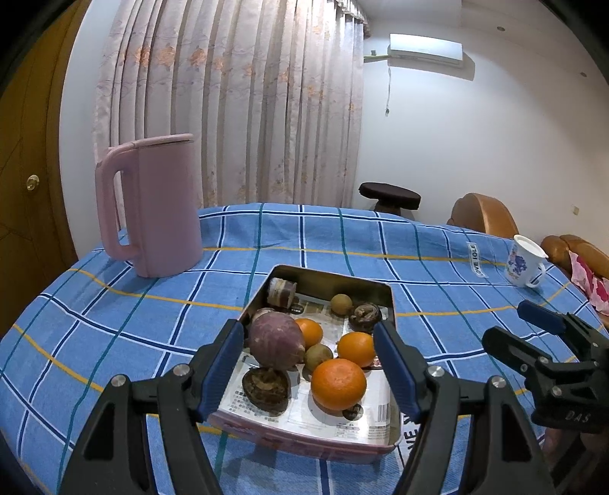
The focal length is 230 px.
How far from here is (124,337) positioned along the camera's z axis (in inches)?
7.91

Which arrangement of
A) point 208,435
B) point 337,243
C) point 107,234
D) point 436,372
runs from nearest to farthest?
1. point 436,372
2. point 208,435
3. point 107,234
4. point 337,243

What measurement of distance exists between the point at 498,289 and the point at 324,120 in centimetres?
189.5

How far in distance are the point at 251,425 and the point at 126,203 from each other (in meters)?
0.322

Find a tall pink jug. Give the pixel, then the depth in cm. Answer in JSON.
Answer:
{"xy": [152, 206], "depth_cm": 27.1}

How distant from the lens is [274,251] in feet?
1.347

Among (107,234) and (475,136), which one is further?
(475,136)

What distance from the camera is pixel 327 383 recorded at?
0.544ft

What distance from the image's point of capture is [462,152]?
75.88 inches

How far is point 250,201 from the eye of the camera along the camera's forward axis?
1364 millimetres

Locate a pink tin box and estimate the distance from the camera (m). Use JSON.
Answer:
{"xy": [305, 442], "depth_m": 0.119}

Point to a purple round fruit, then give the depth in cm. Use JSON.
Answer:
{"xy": [276, 345], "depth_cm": 17.0}

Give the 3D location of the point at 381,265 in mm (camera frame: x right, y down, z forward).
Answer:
(133, 5, 403)

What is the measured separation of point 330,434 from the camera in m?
0.152

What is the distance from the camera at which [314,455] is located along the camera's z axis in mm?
130

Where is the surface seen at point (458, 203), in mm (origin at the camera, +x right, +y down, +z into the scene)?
(1372, -532, 1755)

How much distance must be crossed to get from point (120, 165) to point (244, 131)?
104.9cm

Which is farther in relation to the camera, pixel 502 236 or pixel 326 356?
pixel 502 236

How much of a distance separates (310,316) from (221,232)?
0.261 metres

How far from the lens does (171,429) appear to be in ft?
0.147
